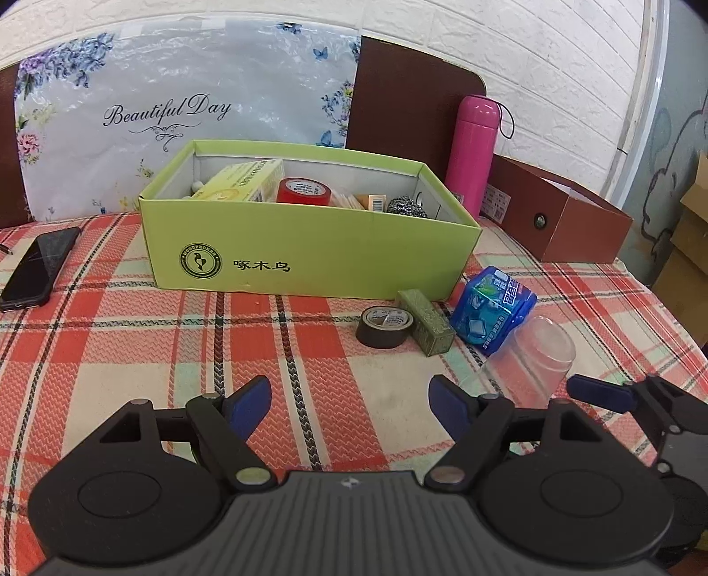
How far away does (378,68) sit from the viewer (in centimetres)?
35.2

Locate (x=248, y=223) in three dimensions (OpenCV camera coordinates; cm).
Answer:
(-7.3, -5.5, 22.7)

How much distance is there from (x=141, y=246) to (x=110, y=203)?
149 mm

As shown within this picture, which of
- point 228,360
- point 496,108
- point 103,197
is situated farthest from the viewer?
point 496,108

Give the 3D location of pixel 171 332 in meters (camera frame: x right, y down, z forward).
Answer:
(-0.134, 0.025, 0.221)

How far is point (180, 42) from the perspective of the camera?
260mm

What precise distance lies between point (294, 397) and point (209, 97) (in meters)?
0.35

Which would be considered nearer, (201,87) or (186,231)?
(186,231)

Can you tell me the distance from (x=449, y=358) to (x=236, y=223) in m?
0.20

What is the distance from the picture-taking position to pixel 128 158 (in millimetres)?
328

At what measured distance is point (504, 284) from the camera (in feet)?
0.86

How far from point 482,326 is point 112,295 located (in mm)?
321

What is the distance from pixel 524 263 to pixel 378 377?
0.30 meters

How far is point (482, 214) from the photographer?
0.53 m

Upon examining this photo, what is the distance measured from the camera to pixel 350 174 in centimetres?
36.8

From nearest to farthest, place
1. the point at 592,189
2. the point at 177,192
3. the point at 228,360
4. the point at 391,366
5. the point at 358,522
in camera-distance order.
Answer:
the point at 358,522
the point at 228,360
the point at 391,366
the point at 177,192
the point at 592,189

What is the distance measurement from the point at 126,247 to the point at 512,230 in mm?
529

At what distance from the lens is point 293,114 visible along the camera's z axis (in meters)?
0.36

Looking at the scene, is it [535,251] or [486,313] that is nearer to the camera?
[486,313]

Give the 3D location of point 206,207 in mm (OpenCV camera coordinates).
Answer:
(-101, -66, 212)

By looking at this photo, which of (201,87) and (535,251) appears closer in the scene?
(201,87)

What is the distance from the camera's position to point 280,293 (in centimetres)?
27.8

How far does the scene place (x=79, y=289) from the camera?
0.23m
